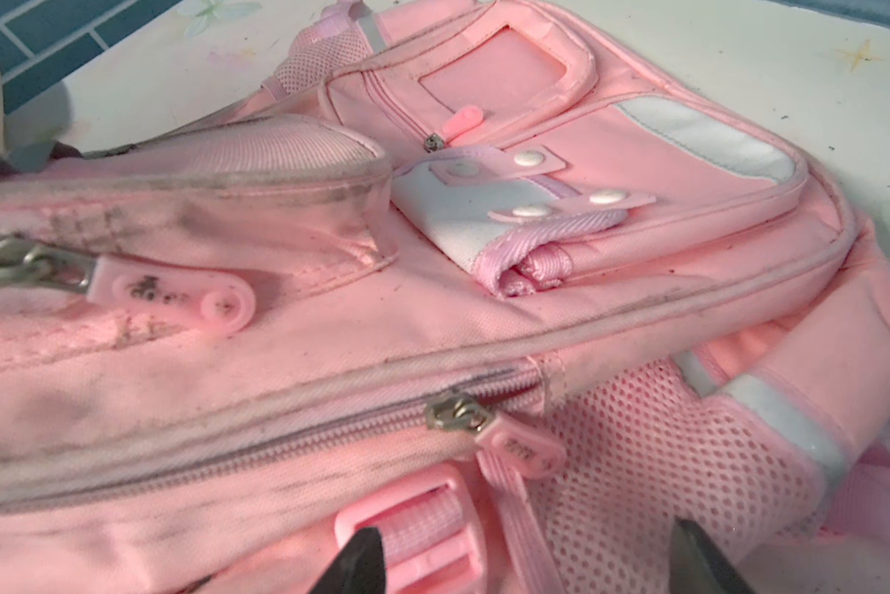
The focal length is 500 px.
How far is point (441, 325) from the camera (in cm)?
15.2
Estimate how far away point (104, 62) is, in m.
0.529
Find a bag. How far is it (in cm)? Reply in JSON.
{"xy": [244, 337], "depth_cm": 13.8}
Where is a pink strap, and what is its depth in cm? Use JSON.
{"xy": [870, 512], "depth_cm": 19.7}
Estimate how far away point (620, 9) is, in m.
0.414
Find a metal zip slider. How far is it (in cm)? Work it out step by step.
Location: (528, 448)
Edge pixels: (433, 401), (563, 468)
Apparent size = sqrt((563 - 433)^2 + (468 - 401)^2) = 146 px
True size: about 4.3 cm
Depth = focal length * true size / apparent size = 500 * 4.3 / 146 = 14.7 cm
